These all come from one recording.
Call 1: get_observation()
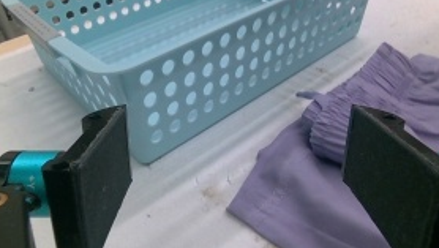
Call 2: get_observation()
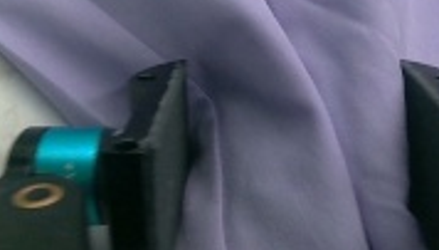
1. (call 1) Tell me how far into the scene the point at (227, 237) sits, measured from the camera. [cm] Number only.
19.4
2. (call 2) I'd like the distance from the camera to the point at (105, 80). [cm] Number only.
9.5
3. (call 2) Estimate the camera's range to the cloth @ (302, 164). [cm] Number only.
8.0
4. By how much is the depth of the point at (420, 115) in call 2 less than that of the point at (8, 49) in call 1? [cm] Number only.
30.2
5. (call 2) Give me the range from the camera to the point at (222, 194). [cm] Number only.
8.2
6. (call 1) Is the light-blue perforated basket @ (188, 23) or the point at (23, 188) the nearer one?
point at (23, 188)
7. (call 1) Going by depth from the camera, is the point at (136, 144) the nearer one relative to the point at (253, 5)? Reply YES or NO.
YES
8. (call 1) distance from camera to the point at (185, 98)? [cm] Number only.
22.5
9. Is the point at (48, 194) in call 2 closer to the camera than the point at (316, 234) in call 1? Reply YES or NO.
YES
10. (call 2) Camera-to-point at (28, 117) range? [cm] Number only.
10.2
